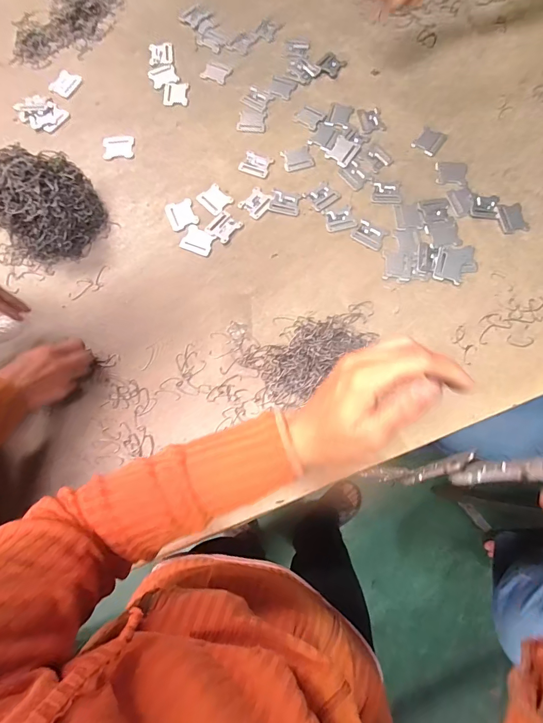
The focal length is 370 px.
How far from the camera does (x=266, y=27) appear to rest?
2.477ft

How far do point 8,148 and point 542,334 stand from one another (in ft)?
2.795

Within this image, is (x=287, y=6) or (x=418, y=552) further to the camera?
(x=418, y=552)

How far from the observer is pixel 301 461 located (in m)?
0.274

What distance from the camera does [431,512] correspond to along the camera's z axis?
4.026ft

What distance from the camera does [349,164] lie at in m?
0.652

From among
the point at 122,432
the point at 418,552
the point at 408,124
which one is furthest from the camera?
the point at 418,552

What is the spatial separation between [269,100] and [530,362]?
2.116ft

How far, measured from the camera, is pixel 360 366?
25.3cm

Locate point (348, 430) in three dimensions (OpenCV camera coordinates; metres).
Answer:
(0.051, 0.046, 0.249)

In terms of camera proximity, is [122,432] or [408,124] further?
[408,124]

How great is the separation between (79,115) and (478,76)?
0.766 metres

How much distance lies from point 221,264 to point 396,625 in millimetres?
1273

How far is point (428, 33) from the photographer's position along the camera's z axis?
2.409 feet

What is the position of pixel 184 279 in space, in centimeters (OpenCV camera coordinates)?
(-14.1, -13.2, 60.0)

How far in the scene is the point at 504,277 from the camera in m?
0.581

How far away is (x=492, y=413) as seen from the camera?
533 millimetres

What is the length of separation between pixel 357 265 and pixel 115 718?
0.569m

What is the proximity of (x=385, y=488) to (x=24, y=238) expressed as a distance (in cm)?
125.2

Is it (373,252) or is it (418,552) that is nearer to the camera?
(373,252)

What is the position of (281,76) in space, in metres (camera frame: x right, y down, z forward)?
(0.019, -0.548, 0.714)

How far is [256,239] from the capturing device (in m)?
0.616

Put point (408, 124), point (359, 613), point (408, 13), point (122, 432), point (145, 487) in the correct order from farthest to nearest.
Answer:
point (408, 13), point (408, 124), point (359, 613), point (122, 432), point (145, 487)
